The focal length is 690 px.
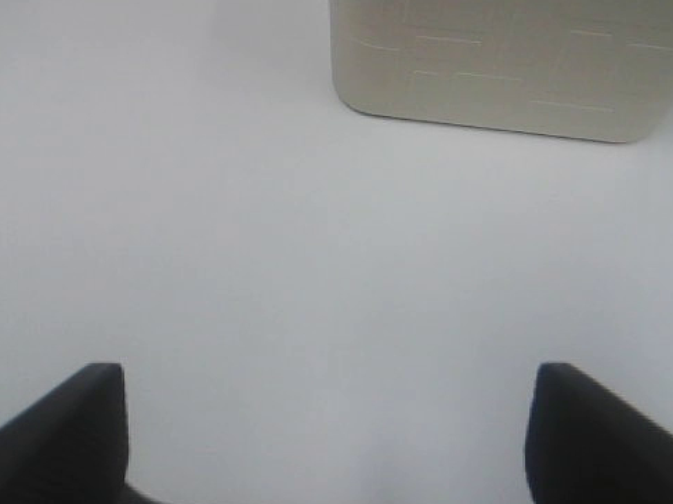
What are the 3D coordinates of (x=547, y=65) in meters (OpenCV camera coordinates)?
(0.099, -0.087, 0.324)

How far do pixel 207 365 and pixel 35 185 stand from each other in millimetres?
135

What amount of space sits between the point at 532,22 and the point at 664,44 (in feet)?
0.19

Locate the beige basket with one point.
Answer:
(535, 37)

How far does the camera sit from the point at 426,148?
36.9 cm

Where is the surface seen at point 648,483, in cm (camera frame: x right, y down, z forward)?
(3.7, 2.8, 8.4)

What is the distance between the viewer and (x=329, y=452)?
0.883ft

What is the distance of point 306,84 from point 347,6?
9.0 centimetres

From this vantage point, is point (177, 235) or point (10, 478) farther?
point (177, 235)

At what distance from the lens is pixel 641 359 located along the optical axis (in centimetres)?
30.1

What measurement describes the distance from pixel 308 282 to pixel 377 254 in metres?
0.04

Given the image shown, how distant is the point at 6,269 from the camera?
12.26 inches

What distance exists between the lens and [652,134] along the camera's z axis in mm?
382

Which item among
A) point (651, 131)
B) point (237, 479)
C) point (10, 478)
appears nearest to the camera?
point (10, 478)

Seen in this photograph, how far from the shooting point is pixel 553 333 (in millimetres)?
306

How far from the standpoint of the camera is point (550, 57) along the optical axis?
1.044 feet

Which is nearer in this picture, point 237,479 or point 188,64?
point 237,479

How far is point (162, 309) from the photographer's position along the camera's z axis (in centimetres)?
30.3
